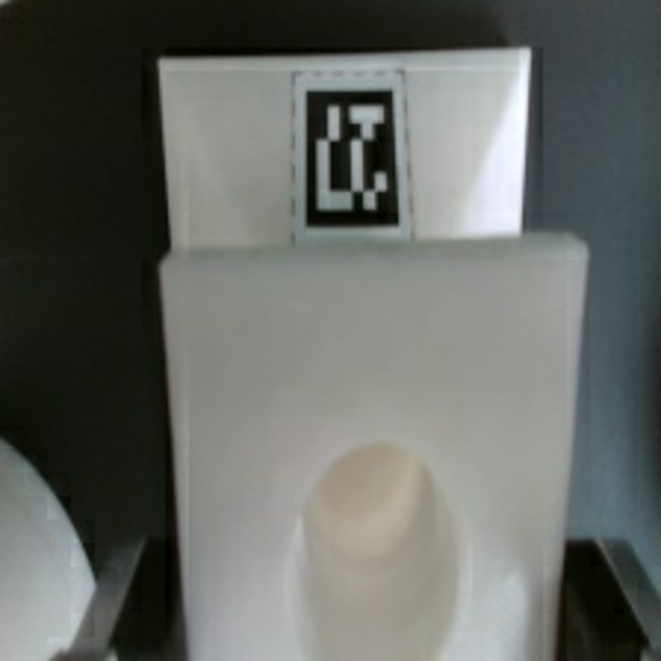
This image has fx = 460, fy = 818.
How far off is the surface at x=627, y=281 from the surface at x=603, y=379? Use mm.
~17 millimeters.
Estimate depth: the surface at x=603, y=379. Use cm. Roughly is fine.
~14 centimeters.
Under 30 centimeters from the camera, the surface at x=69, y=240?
Yes.
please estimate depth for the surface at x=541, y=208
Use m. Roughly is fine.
~0.13 meters.
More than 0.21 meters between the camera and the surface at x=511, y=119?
No.
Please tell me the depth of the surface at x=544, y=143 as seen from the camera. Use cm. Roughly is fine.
~13 centimeters.
